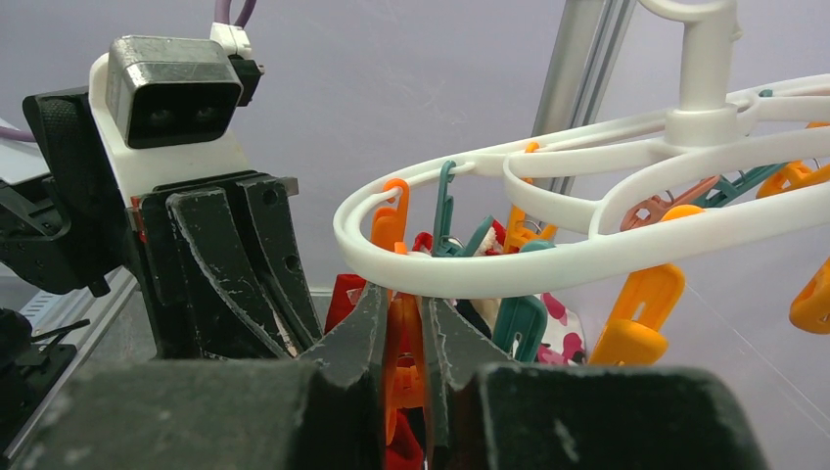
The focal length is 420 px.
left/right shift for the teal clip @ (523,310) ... 0.03 metres right.
